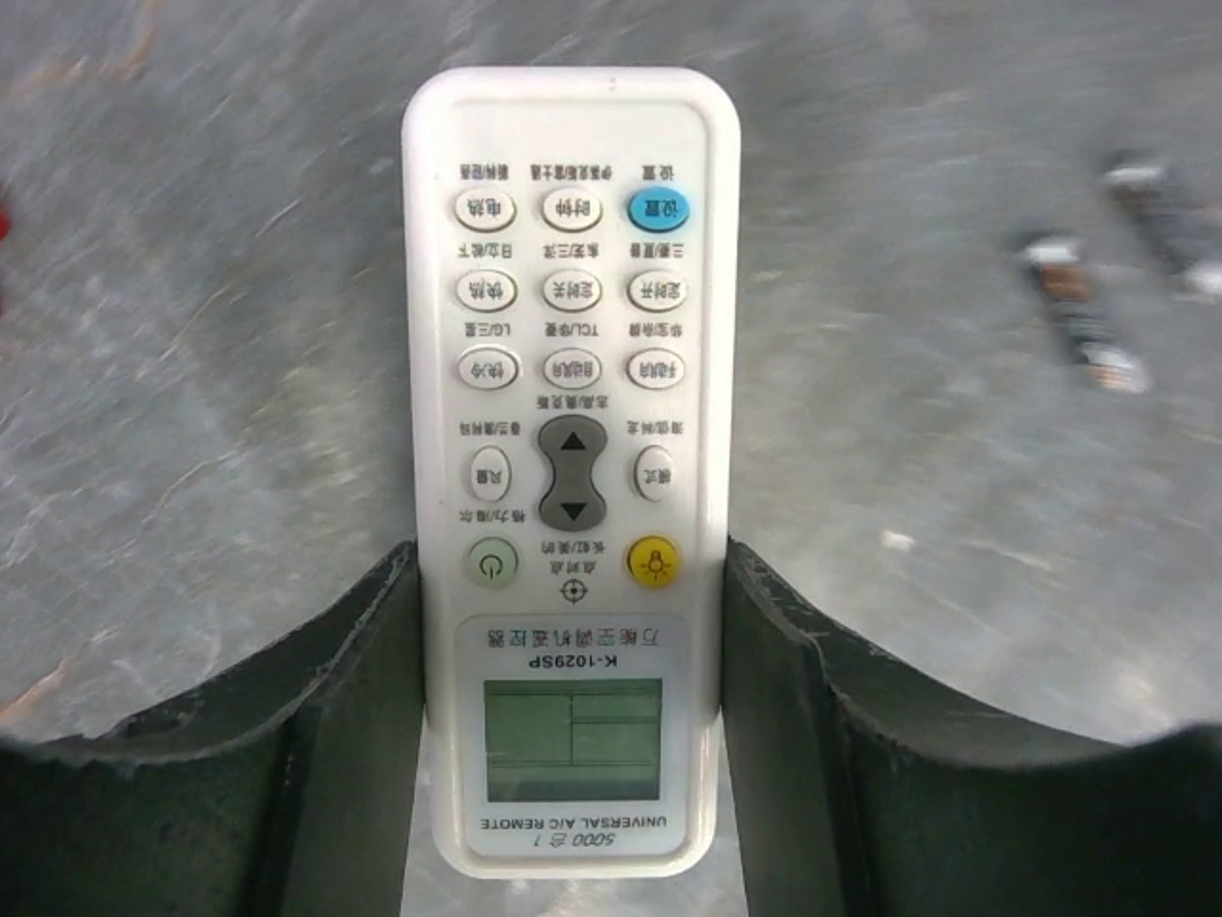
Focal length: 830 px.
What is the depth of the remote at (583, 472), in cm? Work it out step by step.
Physical size ≈ 4.8 cm
Edges: (417, 472), (728, 472)
Size in the image = 728 - 417 = 311 px
Depth = focal length · physical size / size in the image = 830 · 4.8 / 311 = 12.8 cm
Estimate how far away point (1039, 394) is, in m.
0.203
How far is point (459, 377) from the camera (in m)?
0.121
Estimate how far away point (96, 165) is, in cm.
16.5
